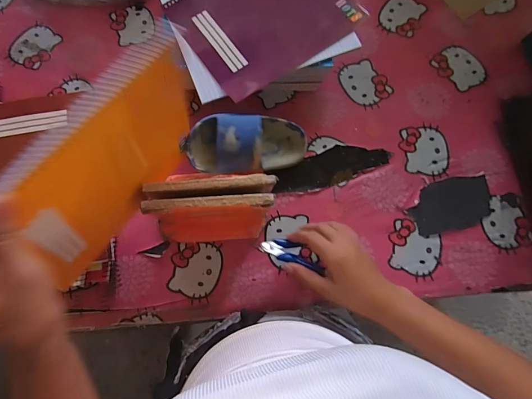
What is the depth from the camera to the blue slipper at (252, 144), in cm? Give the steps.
Edge pixels: (182, 145), (306, 141)
Real span parallel to the image plane ~ 17.4 cm
Span in pixels = sqrt((306 - 182)**2 + (145 - 141)**2) = 124 px
Focal length ~ 310 px
Distance from the camera = focal length * real span / span in pixels = 310 * 17.4 / 124 = 43.5 cm
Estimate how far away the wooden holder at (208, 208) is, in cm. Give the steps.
Edge pixels: (140, 203), (274, 203)
Real span parallel to the image plane ~ 17.7 cm
Span in pixels = 274 - 140 = 134 px
Distance from the camera = focal length * real span / span in pixels = 310 * 17.7 / 134 = 40.9 cm
